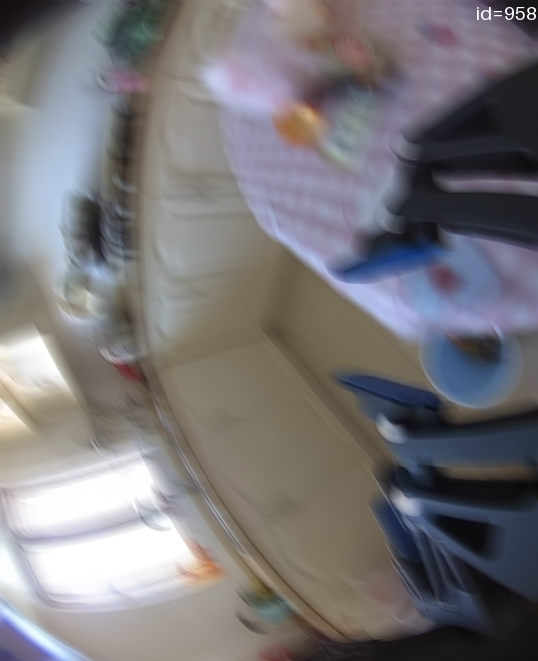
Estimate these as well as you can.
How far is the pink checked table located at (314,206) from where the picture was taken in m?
0.22

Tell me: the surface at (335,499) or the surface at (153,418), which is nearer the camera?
surface at (335,499)

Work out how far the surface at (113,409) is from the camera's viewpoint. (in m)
1.43

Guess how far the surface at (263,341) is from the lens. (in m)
1.48

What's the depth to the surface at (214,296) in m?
1.12

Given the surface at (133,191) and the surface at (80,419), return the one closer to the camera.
surface at (133,191)

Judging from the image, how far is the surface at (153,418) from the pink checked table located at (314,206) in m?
1.70

